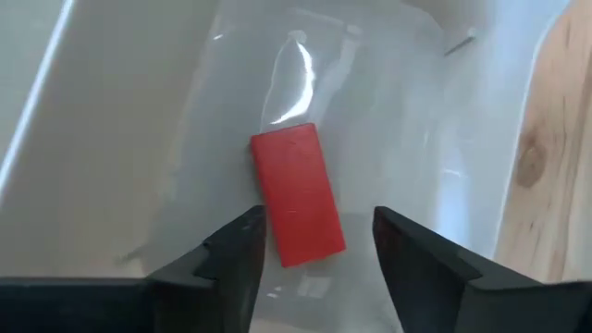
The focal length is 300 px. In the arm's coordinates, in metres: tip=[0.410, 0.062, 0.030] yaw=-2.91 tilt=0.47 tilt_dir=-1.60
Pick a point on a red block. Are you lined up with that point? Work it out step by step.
Red block: at (298, 195)
Spot straight below the gripper: (314, 218)
Error right in the image: about -0.007 m
Error up in the image: about 0.010 m
Image right, in the arm's axes = (cos(yaw), sin(yaw)) = (cos(-2.91), sin(-2.91)) = (-0.973, -0.230)
Image up, in the arm's axes = (-sin(yaw), cos(yaw)) = (0.230, -0.973)
Move = error right * image right + error up * image up = -0.007 * (-0.973, -0.230) + 0.010 * (0.230, -0.973) = (0.009, -0.008) m
Target = tip + move = (0.410, 0.062) + (0.009, -0.008) = (0.419, 0.054) m
Length of the move = sqrt(0.009^2 + (-0.008)^2) = 0.012 m
Lined up (within 0.02 m)? 0.012 < 0.02, so yes
